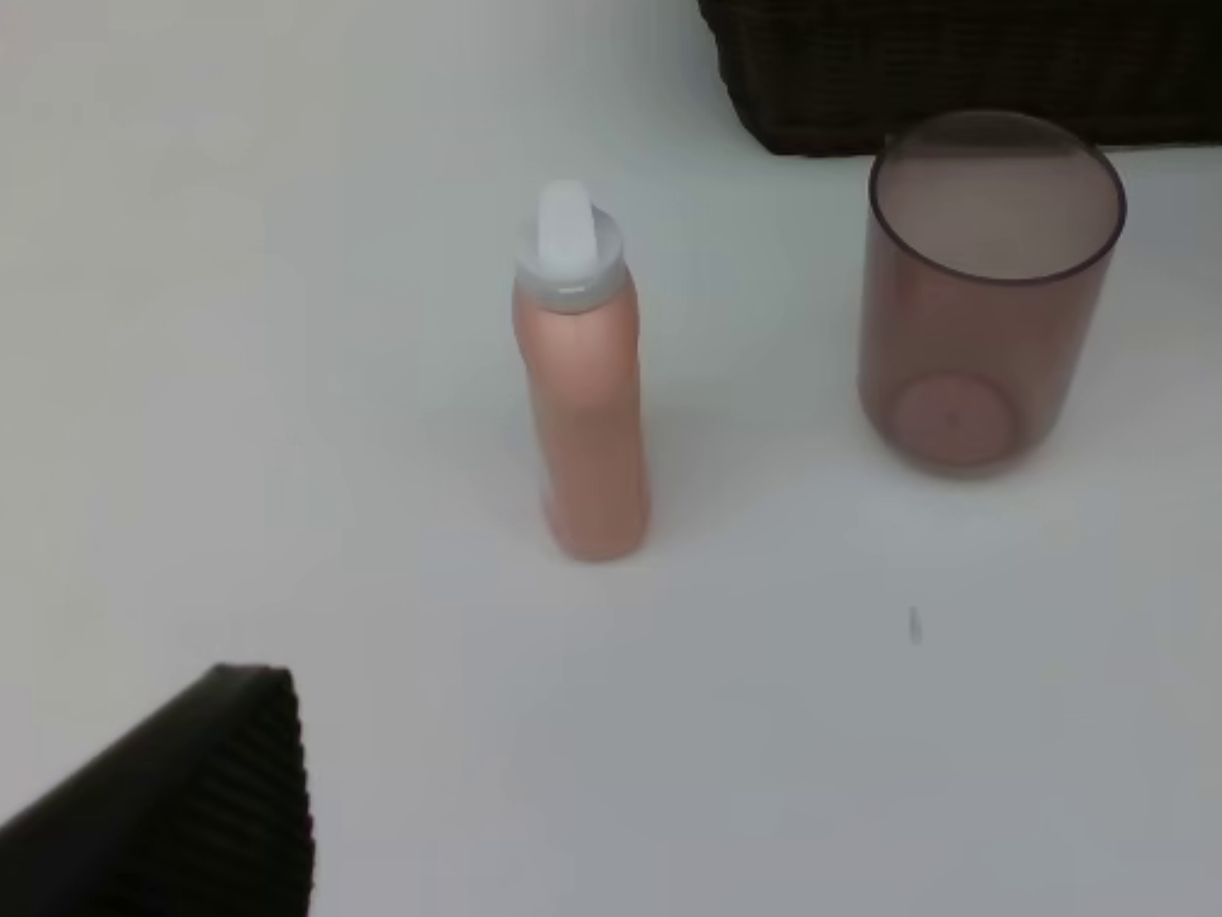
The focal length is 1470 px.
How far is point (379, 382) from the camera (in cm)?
48.6
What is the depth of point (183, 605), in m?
0.431
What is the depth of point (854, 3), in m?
0.481
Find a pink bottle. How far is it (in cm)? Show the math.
Pixel: (585, 389)
Edges: (528, 376), (639, 365)
Span in pixels = sqrt((639 - 528)^2 + (376 - 365)^2) = 112 px
Real span: about 2.9 cm
Depth = focal length * real span / span in pixels = 1470 * 2.9 / 112 = 38.1 cm
